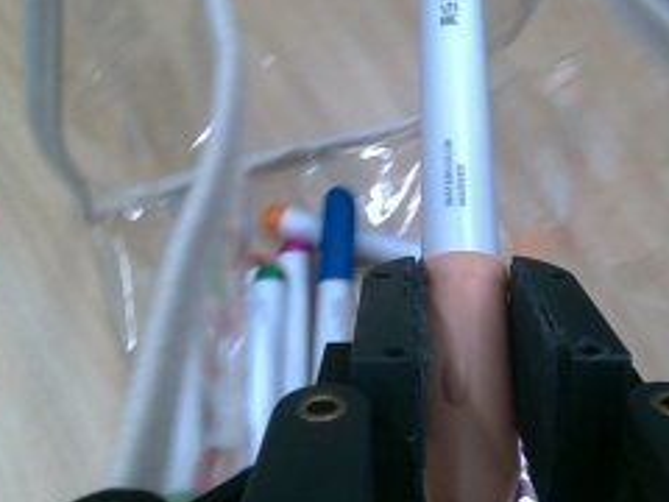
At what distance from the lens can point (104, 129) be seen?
1.080 feet

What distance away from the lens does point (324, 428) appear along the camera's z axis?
64 millimetres

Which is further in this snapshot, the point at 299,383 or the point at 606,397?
the point at 299,383

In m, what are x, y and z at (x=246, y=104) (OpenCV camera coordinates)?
(-0.046, -0.080, 0.341)

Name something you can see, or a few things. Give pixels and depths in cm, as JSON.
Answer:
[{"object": "white-barrelled marker", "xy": [458, 157], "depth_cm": 11.1}]

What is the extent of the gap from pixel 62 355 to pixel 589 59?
343 mm

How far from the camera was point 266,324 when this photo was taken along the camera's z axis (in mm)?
268

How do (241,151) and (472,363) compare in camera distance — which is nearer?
(472,363)

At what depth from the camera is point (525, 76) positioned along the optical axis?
0.366m

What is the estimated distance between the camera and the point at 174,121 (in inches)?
13.17

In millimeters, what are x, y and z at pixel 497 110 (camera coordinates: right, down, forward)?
(97, -84, 353)

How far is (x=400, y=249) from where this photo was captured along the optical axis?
299mm

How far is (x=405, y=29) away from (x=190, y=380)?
0.244 m

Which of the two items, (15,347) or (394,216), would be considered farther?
(394,216)

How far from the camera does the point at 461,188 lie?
10.7cm

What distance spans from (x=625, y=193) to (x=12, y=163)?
12.77 inches

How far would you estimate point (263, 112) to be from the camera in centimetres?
34.0

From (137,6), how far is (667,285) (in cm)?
33.7
